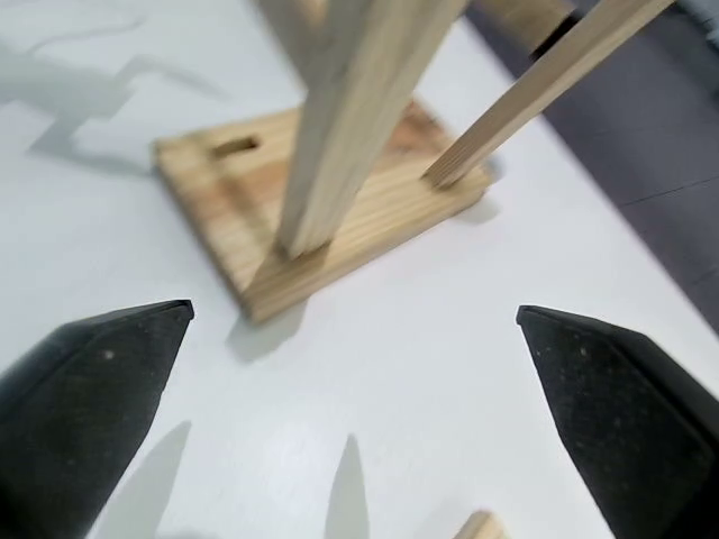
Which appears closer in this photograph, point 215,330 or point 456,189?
point 215,330

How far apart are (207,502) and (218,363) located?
6.7cm

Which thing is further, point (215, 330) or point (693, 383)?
point (215, 330)

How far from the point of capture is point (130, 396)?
7.4 centimetres

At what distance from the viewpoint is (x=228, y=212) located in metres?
0.214

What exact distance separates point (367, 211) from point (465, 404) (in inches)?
5.84

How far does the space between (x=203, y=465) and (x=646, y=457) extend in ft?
0.559

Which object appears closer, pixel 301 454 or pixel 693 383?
pixel 693 383

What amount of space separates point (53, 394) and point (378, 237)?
0.672ft

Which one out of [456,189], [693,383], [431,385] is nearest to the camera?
[693,383]

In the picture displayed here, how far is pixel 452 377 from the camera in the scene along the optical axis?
0.224 meters

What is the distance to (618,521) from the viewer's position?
0.062m

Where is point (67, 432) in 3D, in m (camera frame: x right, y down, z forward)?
(-0.049, 0.025, 0.058)

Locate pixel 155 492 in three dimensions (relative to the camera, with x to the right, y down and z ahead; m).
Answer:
(-0.090, 0.091, 0.152)

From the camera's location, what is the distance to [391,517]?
175mm

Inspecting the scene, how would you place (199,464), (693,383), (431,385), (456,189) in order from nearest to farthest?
(693,383) → (199,464) → (431,385) → (456,189)

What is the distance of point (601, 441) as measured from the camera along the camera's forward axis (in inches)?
2.63

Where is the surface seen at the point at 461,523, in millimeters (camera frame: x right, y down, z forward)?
(55, 125, 182)

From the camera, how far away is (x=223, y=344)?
0.197 meters

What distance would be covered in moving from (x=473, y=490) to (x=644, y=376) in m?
0.167

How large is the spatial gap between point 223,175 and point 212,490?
0.183m

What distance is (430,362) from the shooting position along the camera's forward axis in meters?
0.226

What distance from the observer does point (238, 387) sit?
0.187 m
